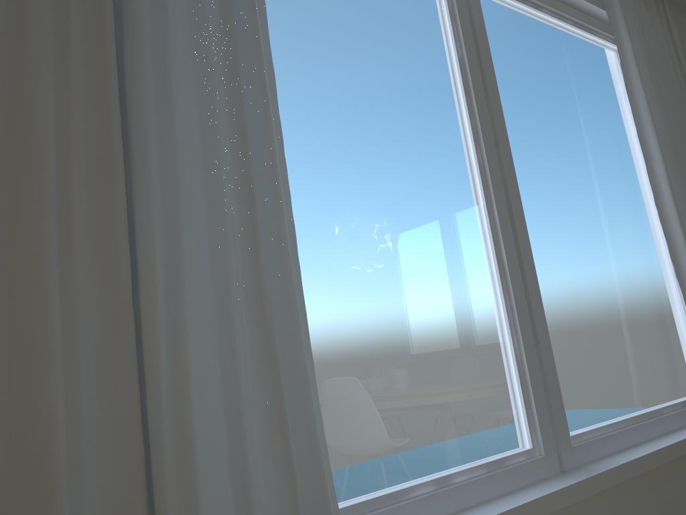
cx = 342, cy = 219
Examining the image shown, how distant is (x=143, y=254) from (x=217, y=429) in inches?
13.4

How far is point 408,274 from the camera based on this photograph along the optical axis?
5.71ft

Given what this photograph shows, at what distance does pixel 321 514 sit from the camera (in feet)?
3.78

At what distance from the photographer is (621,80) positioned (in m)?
3.01

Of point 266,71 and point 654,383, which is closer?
point 266,71

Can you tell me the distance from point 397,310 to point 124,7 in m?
1.03

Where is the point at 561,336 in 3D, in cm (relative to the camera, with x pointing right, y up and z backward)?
(78, -41, -211)

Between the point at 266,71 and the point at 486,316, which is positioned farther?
the point at 486,316

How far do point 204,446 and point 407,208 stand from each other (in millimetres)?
999

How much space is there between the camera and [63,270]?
1.01 meters

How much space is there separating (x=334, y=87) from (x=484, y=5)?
99 centimetres

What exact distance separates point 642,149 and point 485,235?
1165 millimetres

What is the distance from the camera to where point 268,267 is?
4.21ft

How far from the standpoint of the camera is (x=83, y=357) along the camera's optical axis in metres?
0.98

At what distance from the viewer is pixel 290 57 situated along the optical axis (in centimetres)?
169

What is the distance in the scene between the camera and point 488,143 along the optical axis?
210 cm

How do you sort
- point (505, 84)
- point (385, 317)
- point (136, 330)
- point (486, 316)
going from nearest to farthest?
point (136, 330)
point (385, 317)
point (486, 316)
point (505, 84)

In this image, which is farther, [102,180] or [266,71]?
[266,71]

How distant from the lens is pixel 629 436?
2146 mm

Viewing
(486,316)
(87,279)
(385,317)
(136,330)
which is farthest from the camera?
(486,316)

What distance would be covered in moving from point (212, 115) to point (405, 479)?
40.6 inches

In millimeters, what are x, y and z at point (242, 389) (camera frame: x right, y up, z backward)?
(-186, -315, -1099)

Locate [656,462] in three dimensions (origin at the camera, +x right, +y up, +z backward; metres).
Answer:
(1.06, -0.82, -2.01)
